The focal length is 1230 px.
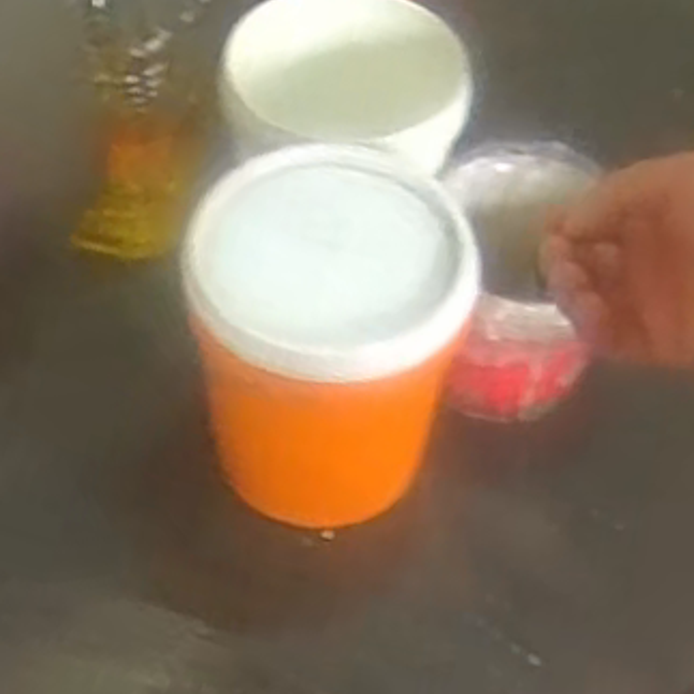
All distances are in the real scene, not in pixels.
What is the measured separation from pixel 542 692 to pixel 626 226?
39.70 inches

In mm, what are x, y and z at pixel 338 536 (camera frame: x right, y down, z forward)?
(-11, 241, 1579)

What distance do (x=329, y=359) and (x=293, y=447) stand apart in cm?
23.6

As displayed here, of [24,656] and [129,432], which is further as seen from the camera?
[129,432]

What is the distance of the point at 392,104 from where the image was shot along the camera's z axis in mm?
1762

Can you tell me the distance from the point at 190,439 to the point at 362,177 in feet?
1.645

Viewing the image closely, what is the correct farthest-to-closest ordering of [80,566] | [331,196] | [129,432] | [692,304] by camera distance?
[129,432]
[80,566]
[331,196]
[692,304]

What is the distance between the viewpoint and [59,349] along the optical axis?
73.25 inches

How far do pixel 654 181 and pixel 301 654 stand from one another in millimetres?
1028

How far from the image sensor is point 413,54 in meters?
1.683

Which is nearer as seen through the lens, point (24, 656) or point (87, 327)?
point (24, 656)

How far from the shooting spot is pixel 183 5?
156.3cm

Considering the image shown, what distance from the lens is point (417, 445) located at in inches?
58.06

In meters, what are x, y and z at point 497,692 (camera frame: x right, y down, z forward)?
(0.167, 0.384, 1.378)

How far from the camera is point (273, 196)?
134.1 cm

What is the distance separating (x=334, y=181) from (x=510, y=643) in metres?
0.561

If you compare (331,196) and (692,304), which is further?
(331,196)

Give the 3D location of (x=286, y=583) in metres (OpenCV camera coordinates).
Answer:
(-0.076, 0.296, 1.549)

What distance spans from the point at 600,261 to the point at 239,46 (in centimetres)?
122.2

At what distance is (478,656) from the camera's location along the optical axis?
1.401 metres

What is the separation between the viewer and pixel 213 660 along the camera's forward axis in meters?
1.386

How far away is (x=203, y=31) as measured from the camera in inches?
63.39

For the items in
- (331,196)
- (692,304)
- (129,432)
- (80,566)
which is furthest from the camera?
(129,432)
